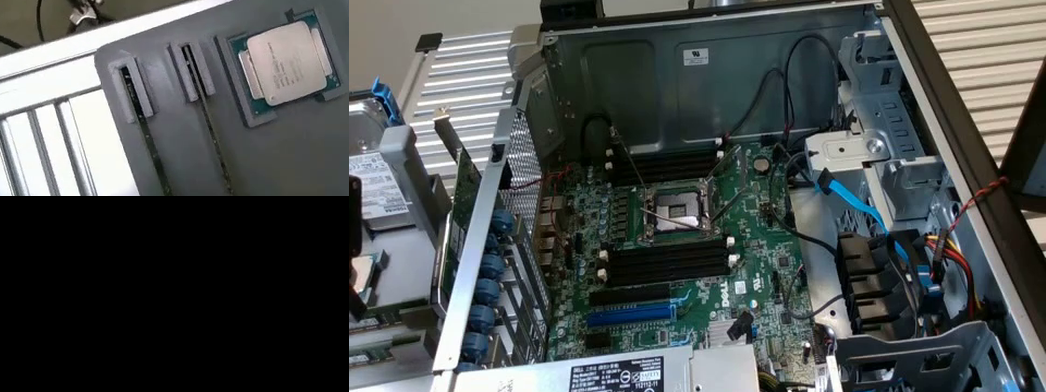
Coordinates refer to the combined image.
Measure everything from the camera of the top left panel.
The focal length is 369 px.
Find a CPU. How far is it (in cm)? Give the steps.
Location: (288, 63)
Endpoints: (276, 27), (300, 98)
Span in pixels = sqrt((300 - 276)**2 + (98 - 27)**2) = 75 px
Real span ~ 4.3 cm
Distance = focal length * real span / span in pixels = 369 * 4.3 / 75 = 21.2 cm
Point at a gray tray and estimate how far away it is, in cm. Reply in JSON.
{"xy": [311, 178], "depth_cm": 22.2}
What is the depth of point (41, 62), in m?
0.23
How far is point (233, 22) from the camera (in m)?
0.22
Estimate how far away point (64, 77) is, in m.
0.23
